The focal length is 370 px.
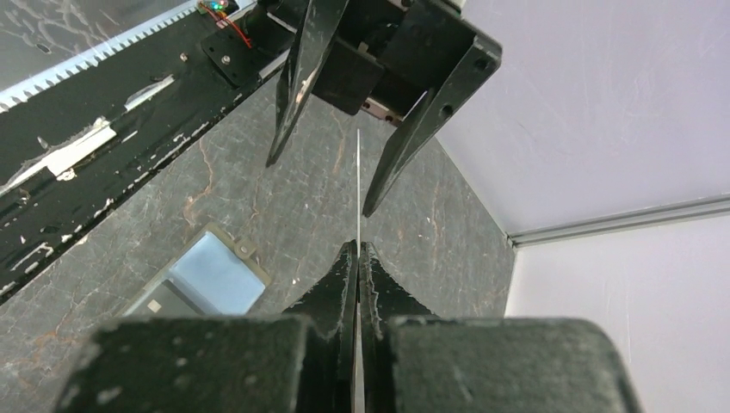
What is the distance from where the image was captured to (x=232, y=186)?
0.46 metres

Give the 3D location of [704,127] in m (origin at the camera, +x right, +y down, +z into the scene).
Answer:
(0.612, -0.144, 0.661)

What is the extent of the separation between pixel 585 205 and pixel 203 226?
0.84 meters

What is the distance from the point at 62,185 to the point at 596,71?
811mm

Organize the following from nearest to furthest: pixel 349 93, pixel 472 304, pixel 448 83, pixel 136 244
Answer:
pixel 448 83, pixel 349 93, pixel 136 244, pixel 472 304

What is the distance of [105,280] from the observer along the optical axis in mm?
351

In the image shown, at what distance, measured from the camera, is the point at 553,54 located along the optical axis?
68.2cm

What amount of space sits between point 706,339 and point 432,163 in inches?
21.67

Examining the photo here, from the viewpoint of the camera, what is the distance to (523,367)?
0.03 metres

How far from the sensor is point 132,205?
381mm

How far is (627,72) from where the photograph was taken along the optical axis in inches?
25.73

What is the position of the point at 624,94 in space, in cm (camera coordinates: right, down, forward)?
(48.1, -20.9, 67.8)

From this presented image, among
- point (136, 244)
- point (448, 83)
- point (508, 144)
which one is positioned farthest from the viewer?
point (508, 144)

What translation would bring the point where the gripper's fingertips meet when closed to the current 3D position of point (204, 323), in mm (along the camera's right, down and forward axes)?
(-13, -6, -116)

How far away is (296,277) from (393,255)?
199mm

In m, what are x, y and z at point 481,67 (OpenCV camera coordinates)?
(0.068, -0.081, 0.213)

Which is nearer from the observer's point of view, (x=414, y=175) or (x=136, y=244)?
(x=136, y=244)

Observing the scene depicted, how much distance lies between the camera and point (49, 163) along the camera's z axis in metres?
0.34

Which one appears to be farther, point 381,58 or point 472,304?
point 472,304

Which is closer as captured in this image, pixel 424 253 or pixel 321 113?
pixel 321 113

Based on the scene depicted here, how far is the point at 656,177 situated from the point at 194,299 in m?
0.88

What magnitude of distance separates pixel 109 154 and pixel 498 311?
2.565 feet

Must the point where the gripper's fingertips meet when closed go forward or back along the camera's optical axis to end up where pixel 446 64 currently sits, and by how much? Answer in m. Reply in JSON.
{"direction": "forward", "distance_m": 0.078}

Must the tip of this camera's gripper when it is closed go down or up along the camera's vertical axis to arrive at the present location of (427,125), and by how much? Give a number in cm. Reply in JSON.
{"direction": "up", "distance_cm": 6.7}

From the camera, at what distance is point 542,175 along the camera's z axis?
868 mm

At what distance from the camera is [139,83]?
408mm

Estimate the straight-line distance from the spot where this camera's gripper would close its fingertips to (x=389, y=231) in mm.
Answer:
498
